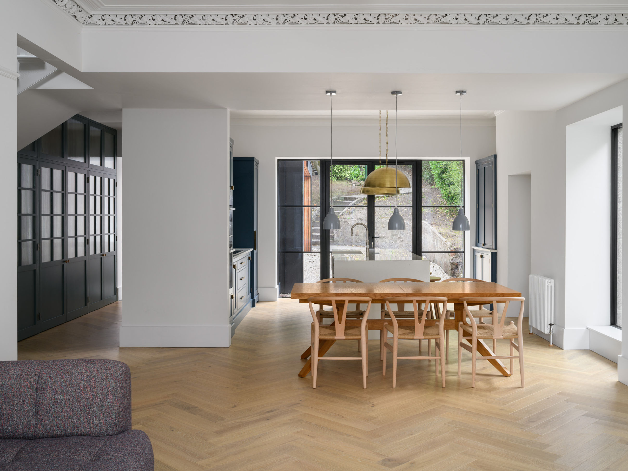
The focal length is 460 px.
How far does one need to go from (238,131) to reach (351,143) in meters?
1.94

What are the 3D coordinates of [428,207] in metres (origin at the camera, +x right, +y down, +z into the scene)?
(2.01, -0.48, 7.98)

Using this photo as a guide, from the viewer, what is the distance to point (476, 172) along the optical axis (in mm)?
7639

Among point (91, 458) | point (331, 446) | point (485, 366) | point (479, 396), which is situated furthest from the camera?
point (485, 366)

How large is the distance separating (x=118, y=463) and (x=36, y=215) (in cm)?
458

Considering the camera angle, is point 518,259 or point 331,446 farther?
point 518,259

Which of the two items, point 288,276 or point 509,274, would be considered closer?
point 509,274

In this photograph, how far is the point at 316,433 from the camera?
295cm

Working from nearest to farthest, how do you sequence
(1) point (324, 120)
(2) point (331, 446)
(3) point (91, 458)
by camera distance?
(3) point (91, 458), (2) point (331, 446), (1) point (324, 120)

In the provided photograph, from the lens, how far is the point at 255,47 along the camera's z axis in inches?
149

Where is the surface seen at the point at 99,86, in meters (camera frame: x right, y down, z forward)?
(-2.00, -1.39, 4.23)

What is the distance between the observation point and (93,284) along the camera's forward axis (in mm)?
6826

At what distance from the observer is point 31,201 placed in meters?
5.30

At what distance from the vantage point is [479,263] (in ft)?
23.7

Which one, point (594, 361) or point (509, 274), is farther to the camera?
point (509, 274)

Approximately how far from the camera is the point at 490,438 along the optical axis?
9.42ft

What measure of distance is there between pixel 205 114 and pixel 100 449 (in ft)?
12.7

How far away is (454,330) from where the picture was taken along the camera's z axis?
19.0 feet

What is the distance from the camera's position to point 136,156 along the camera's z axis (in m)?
4.98

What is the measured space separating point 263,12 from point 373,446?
3343 mm

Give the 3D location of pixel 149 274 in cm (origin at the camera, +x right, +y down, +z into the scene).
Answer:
(-182, 44, 502)

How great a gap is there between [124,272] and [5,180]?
7.95 feet

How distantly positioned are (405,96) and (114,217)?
532 centimetres
